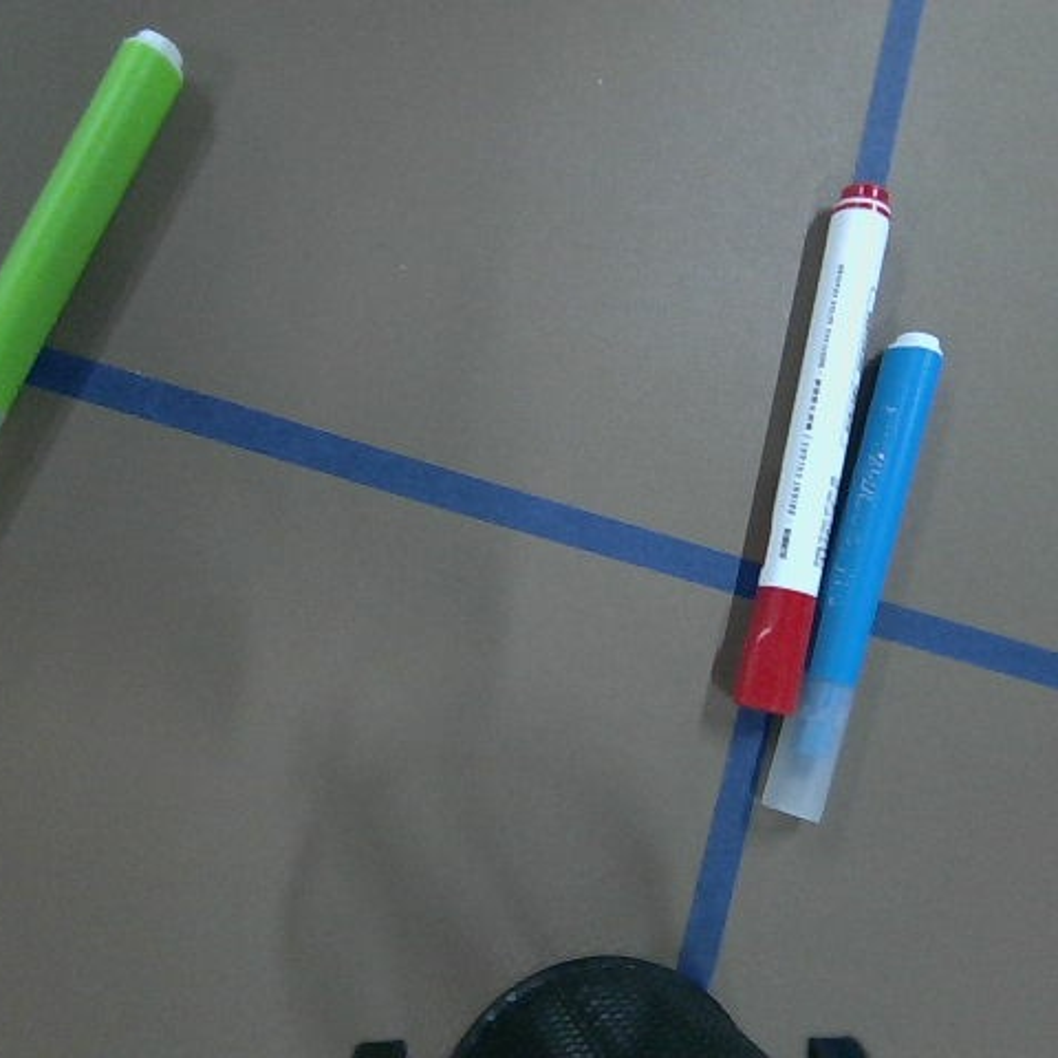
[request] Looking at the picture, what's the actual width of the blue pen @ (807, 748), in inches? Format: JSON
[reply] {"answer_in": 0.6}
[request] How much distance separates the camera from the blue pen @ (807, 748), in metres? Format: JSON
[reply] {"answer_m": 0.258}
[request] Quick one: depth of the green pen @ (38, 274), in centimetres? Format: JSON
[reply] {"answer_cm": 23.4}
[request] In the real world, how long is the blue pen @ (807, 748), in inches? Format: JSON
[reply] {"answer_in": 5.2}
